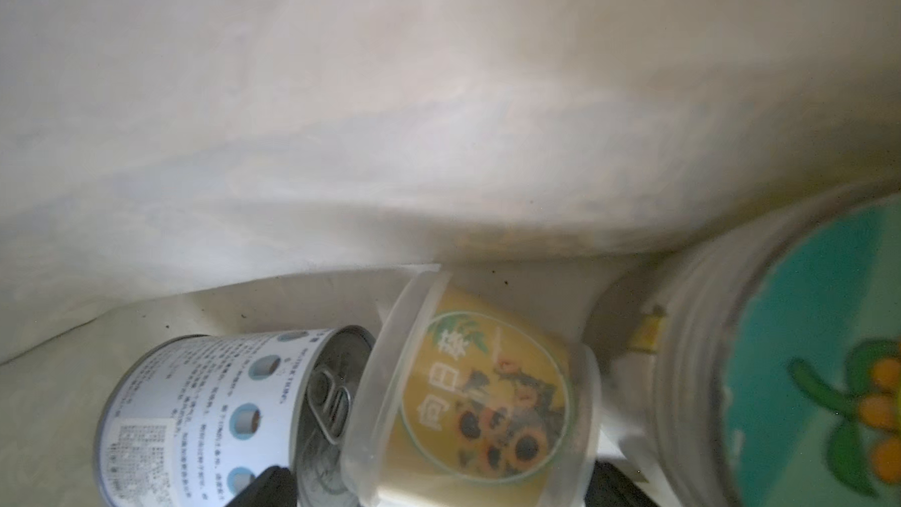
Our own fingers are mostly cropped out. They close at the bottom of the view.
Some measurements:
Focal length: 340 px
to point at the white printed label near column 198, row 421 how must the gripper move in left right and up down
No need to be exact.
The move is 76 millimetres left and 7 millimetres up.
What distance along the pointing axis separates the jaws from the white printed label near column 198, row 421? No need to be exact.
I'd say 13 millimetres.
